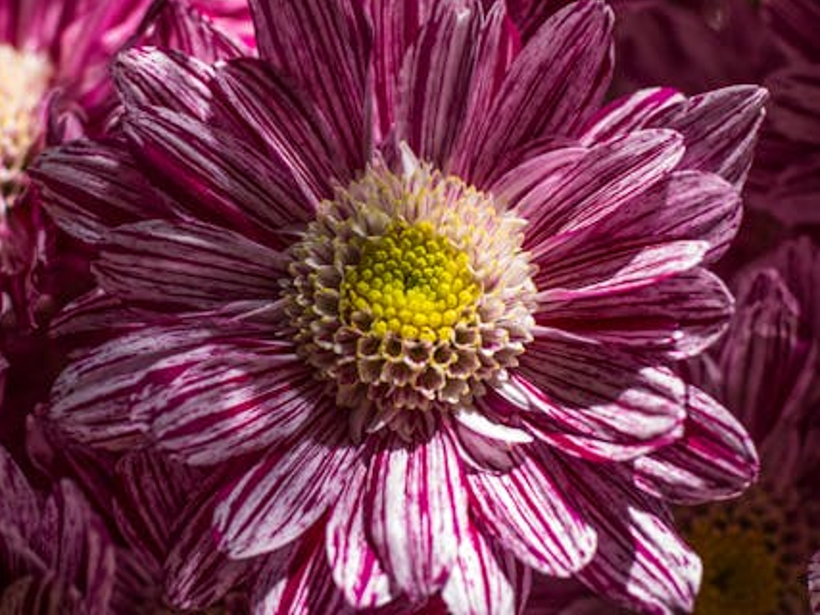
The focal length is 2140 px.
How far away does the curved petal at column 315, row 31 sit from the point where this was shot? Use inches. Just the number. 6.5
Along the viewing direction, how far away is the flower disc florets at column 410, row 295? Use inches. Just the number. 6.7
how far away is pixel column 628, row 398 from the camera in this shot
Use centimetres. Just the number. 15.7
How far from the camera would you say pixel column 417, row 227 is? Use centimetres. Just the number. 17.2
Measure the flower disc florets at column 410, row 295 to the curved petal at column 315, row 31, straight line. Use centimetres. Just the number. 2.2
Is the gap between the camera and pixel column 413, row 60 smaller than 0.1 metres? nope
